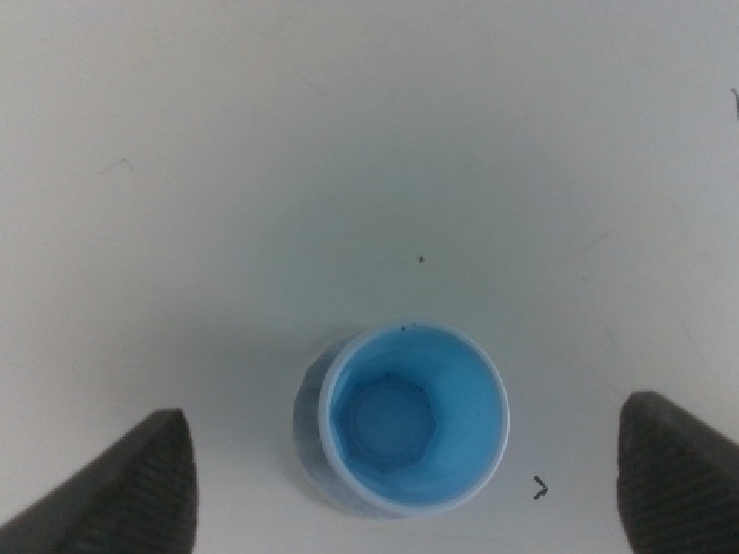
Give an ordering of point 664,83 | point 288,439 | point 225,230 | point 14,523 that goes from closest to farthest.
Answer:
point 14,523 < point 288,439 < point 225,230 < point 664,83

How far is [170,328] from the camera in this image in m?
0.336

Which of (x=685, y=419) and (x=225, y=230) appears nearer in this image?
(x=685, y=419)

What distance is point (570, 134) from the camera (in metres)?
0.393

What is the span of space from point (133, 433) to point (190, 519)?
0.065 ft

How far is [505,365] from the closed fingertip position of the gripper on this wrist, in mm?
242

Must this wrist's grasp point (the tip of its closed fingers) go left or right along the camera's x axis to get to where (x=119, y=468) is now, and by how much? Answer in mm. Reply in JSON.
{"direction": "left", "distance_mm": 42}

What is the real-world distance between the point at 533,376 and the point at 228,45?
0.239 m

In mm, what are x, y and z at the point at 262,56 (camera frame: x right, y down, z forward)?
(-58, -120, 382)

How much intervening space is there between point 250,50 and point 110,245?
12.9 centimetres

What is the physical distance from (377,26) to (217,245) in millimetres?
156

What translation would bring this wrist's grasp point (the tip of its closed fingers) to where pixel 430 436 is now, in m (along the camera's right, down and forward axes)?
(0.020, 0.045, 0.204)

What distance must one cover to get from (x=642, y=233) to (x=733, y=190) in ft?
0.211

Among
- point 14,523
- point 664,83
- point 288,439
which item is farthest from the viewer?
point 664,83

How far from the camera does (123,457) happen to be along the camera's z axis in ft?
0.322

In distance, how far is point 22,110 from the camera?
1.173 ft

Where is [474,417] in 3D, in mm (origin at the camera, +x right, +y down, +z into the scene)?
(44, 59, 290)

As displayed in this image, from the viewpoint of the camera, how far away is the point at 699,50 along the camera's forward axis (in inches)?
16.48

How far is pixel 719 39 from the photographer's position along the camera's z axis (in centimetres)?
42.3

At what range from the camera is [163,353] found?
333 millimetres

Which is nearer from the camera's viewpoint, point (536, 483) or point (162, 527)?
point (162, 527)

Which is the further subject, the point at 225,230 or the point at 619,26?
the point at 619,26

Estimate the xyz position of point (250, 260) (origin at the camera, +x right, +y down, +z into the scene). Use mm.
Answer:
(-60, -8, 352)

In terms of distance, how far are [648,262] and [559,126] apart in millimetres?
91

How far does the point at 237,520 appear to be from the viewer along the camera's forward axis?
318 millimetres

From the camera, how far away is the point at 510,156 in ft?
1.258

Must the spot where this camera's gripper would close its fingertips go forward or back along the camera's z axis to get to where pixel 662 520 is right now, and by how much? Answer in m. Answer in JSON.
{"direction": "back", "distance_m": 0.018}
